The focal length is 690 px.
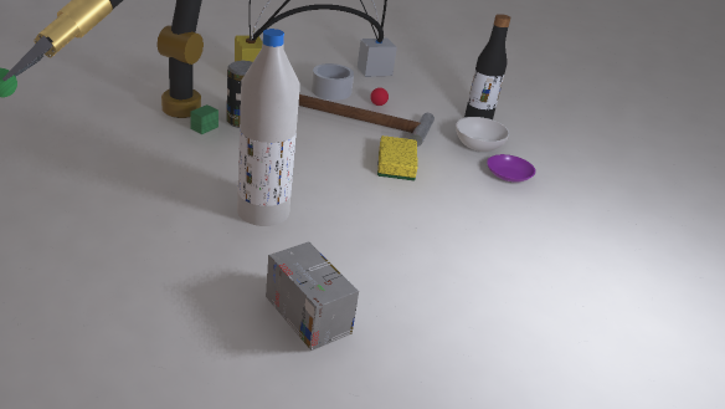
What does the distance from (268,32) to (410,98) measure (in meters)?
0.659

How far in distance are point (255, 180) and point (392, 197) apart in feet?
0.912

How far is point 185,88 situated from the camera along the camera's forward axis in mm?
1356

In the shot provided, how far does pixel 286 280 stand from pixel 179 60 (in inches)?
24.49

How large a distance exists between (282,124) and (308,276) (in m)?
0.245

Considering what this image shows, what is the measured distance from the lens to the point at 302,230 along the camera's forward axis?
110.9 centimetres

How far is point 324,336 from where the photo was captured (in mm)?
895

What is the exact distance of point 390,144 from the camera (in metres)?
1.323

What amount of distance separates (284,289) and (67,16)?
518mm

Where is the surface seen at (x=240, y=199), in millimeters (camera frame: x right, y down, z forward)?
(-198, -8, 1099)

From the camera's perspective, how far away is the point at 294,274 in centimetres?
89.8

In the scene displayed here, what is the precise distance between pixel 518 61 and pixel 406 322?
3.580 feet

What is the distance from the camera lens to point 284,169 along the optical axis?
3.481ft

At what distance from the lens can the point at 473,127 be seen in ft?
4.759

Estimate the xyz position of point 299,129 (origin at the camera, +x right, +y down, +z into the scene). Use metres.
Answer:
(-0.128, -0.152, 1.392)

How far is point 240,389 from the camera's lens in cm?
82.5

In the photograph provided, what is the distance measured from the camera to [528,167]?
1347 mm

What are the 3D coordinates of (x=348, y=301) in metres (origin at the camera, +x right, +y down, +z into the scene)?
(-0.019, 0.124, 0.886)
